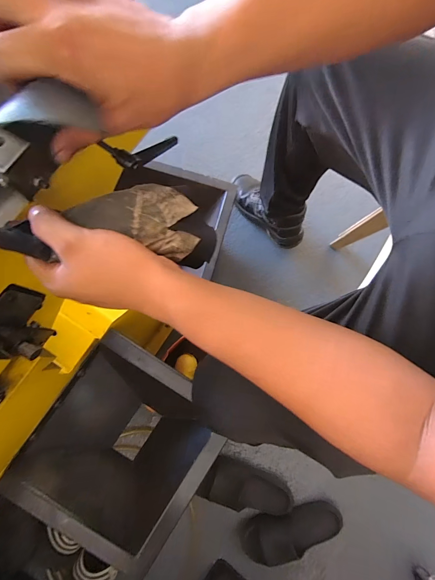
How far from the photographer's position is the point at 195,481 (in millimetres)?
443

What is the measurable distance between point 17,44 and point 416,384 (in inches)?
13.84

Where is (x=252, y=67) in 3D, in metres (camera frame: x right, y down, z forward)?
(0.027, -0.171, 0.230)

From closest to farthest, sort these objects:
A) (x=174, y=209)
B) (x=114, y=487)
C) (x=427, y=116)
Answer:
1. (x=174, y=209)
2. (x=427, y=116)
3. (x=114, y=487)

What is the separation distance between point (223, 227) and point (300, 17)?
0.59 m

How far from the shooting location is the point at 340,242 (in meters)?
0.88

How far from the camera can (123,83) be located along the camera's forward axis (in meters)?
0.20

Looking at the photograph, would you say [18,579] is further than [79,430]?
Yes

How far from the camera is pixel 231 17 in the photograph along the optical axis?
8.23 inches

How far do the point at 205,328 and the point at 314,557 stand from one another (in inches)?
39.15

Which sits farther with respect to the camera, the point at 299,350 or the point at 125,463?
the point at 125,463

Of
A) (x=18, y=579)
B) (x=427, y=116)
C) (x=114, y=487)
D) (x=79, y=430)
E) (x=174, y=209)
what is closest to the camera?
(x=174, y=209)

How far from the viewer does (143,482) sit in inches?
18.79

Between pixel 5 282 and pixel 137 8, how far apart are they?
0.846 ft

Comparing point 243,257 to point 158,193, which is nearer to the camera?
point 158,193

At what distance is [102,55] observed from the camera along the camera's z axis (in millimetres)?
193

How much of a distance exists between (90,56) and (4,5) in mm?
52

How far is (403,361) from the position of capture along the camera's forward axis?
242 mm

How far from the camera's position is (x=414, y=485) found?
0.20 m

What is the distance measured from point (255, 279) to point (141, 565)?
2.264 ft

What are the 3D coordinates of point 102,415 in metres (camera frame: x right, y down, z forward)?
(-0.221, 0.244, 0.555)

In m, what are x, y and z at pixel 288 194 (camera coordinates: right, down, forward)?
(0.170, -0.225, 0.690)

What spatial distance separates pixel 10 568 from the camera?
2.216ft
